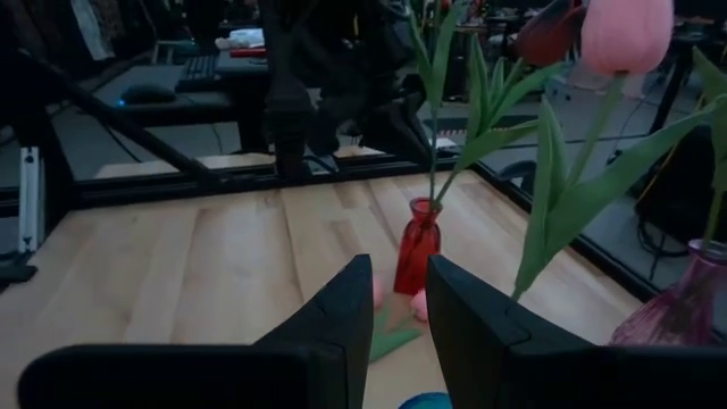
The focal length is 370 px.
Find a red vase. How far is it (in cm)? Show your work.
Location: (420, 244)
Endpoints: (409, 293), (430, 205)
Size in the image = √((430 - 409)² + (293 - 205)²) = 90 px
Real size ≈ 10.7 cm
Distance = focal length · real size / size in the image = 370 · 10.7 / 90 = 44.0 cm
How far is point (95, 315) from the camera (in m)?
0.390
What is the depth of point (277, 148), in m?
0.636
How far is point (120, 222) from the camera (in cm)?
54.4
